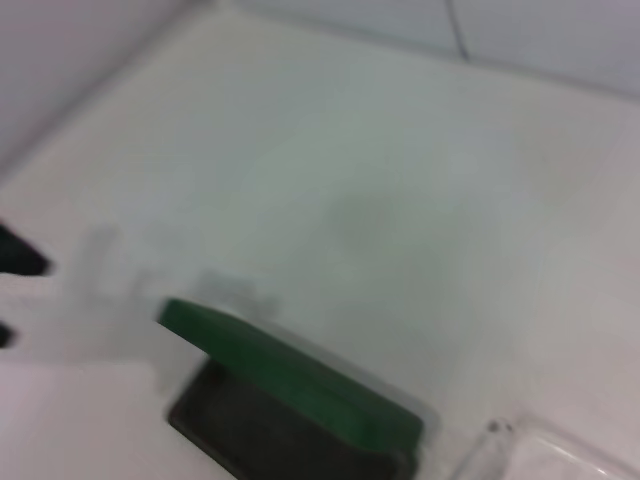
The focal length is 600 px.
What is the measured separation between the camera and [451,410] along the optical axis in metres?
0.350

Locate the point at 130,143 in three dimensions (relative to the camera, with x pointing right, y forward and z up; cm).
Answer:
(-19.8, 61.3, 9.9)

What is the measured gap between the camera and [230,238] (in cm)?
48.3

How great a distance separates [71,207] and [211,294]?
0.710 ft

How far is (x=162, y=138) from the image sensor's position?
598 millimetres

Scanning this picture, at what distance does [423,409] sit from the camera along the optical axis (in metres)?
0.357

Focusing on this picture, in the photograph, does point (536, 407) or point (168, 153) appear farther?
point (168, 153)

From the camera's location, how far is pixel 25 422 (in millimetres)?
455

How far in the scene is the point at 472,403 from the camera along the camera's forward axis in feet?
1.146

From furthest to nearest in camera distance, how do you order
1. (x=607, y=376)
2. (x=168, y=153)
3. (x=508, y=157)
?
(x=168, y=153) → (x=508, y=157) → (x=607, y=376)

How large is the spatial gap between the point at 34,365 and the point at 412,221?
1.043 feet

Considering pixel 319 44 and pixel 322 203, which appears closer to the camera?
pixel 322 203

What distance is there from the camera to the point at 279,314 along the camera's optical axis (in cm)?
42.7

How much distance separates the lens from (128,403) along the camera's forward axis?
1.413 ft

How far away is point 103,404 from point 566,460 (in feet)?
1.014

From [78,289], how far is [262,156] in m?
0.192

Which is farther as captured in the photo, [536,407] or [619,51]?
[619,51]

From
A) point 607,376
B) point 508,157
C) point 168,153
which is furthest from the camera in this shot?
point 168,153

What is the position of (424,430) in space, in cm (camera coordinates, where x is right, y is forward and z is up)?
(5.6, 35.0, -10.9)

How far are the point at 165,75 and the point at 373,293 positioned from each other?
1.290ft

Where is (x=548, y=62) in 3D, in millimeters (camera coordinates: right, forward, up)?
(177, 488, 143)

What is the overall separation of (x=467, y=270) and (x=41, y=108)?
0.538 metres

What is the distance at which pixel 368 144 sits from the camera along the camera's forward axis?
493mm
